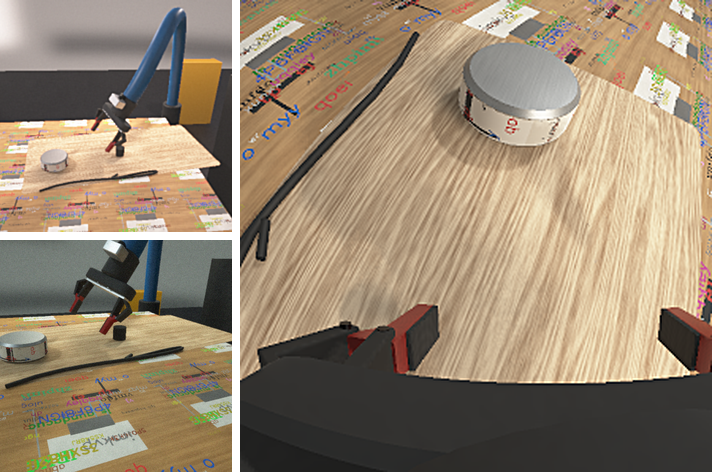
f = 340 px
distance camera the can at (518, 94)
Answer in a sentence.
I'd estimate 0.20 m.
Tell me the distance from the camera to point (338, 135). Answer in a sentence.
Point (338, 135) sits about 0.21 m away.
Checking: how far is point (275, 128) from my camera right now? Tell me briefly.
Roughly 0.21 m from the viewpoint.
